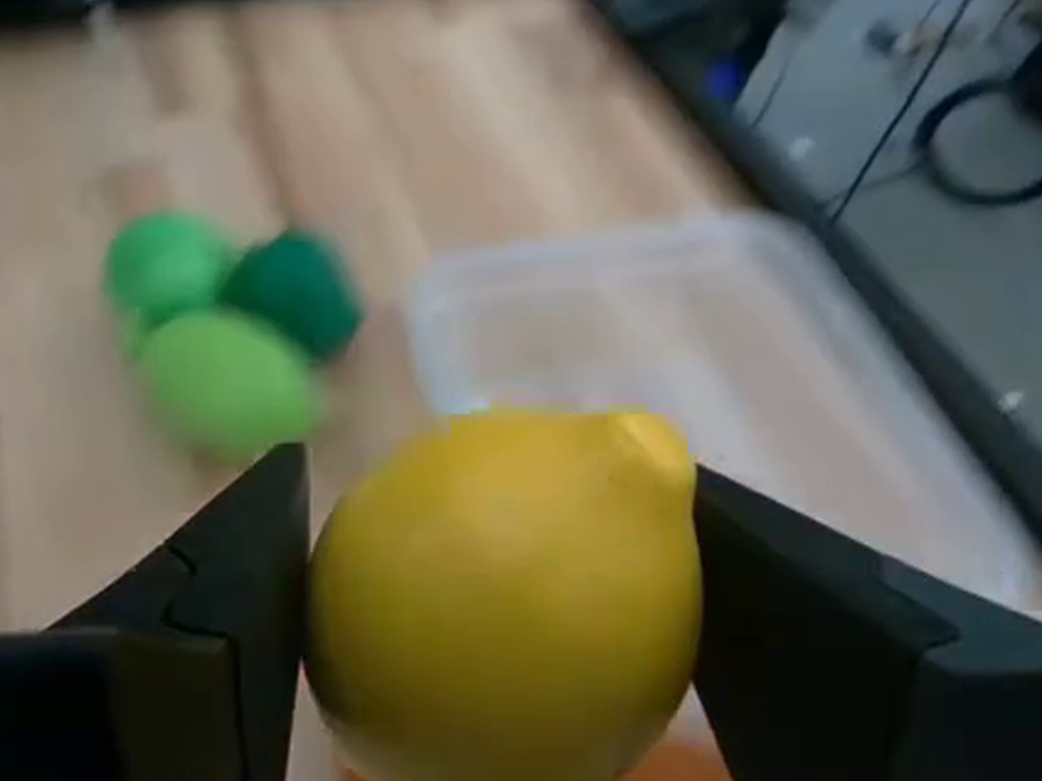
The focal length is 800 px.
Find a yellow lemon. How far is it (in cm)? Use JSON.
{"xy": [506, 565], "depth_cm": 8.0}
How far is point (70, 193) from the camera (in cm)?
39.3
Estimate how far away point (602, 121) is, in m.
0.467
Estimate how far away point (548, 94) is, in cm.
47.6
